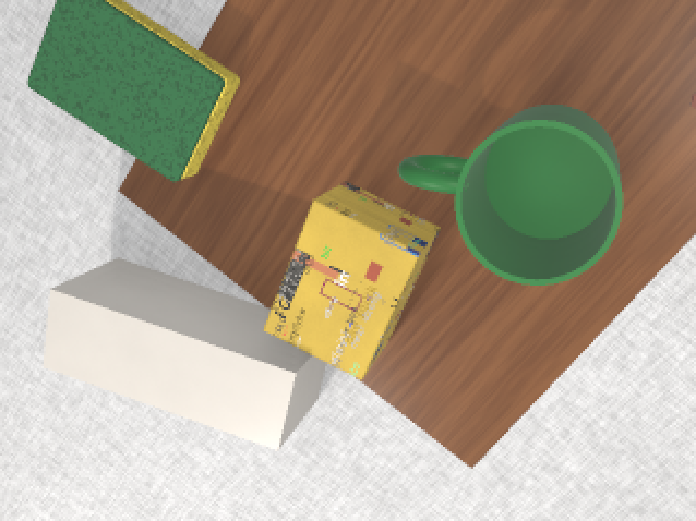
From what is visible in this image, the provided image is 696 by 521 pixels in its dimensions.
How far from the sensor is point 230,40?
1.643 ft

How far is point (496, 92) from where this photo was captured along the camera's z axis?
46.4 centimetres

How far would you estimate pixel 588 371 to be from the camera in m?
0.488

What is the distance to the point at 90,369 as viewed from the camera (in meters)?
0.500
